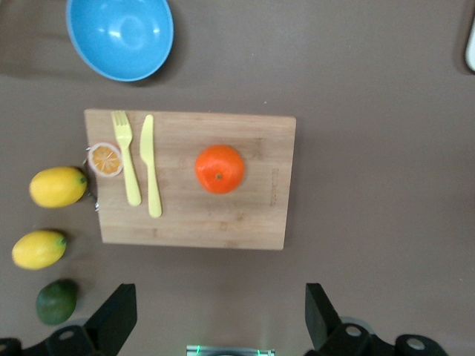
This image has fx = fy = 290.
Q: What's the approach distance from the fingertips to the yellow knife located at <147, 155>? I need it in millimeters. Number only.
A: 307
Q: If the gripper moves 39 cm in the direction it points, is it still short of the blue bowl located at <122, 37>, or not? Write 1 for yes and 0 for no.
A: 0
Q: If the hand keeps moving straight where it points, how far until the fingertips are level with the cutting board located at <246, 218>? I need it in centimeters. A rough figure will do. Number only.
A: 34
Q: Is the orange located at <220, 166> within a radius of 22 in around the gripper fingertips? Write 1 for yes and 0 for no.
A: 1
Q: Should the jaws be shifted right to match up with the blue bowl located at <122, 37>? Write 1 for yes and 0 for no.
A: 0
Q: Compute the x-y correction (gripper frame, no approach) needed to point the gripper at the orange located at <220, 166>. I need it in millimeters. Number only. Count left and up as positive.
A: (19, 61)
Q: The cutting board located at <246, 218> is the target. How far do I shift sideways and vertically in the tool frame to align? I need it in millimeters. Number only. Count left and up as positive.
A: (-22, -33)
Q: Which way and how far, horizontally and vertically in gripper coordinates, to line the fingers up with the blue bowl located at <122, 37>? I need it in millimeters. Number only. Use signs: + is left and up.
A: (160, 248)
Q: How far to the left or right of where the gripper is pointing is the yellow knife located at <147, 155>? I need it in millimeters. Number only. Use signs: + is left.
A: 140
